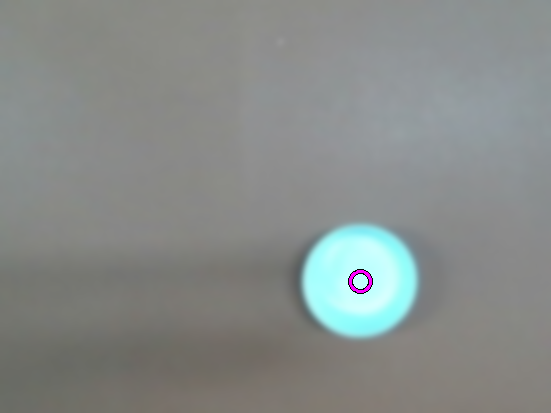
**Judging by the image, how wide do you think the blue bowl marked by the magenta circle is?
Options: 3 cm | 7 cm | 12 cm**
12 cm

